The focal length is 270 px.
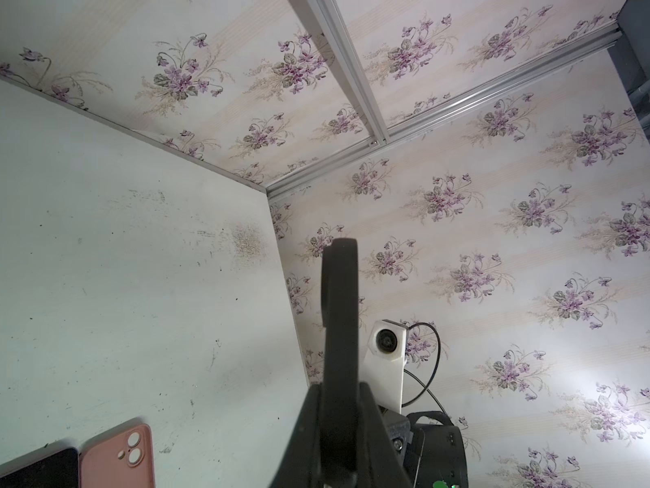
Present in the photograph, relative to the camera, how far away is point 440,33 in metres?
0.521

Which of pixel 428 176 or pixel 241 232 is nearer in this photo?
pixel 241 232

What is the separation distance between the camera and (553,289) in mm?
632

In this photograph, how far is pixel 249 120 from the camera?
61.2cm

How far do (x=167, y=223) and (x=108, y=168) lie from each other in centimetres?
11.2

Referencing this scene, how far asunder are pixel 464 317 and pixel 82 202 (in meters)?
0.798

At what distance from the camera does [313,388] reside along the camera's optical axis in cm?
8.7

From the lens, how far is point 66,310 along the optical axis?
0.344 m

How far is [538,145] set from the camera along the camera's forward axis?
25.90 inches

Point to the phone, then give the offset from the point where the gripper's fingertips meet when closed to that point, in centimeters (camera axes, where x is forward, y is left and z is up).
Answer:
[341, 316], offset (-1.0, -0.1, 2.9)

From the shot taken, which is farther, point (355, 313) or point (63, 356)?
point (63, 356)

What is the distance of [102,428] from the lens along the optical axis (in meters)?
0.342

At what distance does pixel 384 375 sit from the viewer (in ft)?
0.907

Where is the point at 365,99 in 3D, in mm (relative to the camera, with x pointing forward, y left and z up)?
(572, -86, 286)

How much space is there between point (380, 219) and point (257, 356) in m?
0.469

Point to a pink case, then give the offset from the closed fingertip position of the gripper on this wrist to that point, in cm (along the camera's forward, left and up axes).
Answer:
(118, 458), offset (25.1, 25.1, -19.1)

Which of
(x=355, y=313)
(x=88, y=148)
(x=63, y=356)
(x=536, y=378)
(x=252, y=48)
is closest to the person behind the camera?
(x=355, y=313)

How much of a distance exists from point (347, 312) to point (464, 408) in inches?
31.19

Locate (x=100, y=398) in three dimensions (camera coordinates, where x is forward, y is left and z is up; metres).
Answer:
(0.349, 0.270, -0.175)
